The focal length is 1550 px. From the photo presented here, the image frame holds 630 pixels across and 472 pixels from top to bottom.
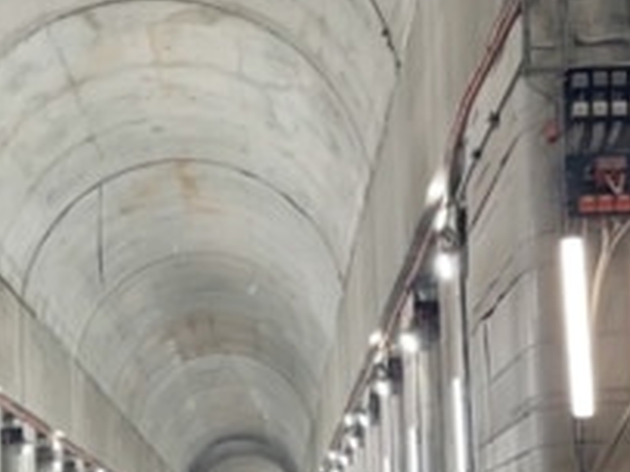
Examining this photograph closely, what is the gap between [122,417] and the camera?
2038 inches

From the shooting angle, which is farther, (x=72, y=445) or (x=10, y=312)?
(x=72, y=445)

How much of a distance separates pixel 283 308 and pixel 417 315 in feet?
80.6

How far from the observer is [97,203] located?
3311 cm

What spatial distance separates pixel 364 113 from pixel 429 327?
5.17 m

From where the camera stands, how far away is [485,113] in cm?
1321

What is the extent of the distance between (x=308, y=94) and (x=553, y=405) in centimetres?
1443

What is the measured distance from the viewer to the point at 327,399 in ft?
136

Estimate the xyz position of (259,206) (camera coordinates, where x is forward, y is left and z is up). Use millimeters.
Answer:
(33887, 1218, 634)

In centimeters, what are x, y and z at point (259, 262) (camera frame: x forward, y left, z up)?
(3915, 140, -66)

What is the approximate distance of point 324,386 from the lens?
43.6 m

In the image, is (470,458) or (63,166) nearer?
(470,458)

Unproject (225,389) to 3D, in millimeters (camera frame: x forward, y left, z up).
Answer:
(61704, 3539, -6091)

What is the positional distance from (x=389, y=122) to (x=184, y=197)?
45.5ft

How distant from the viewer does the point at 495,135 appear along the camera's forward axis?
1282 centimetres

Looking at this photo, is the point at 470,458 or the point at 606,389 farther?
the point at 470,458

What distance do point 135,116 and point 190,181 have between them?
15.5 ft

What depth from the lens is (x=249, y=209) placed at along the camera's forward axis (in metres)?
34.5

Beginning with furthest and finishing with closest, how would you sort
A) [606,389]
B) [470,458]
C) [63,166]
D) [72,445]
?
1. [72,445]
2. [63,166]
3. [470,458]
4. [606,389]

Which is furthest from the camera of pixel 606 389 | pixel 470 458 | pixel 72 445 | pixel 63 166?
pixel 72 445

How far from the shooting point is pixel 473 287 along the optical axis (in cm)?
1444

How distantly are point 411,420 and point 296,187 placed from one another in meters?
10.7

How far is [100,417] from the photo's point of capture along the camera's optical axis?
4604 centimetres
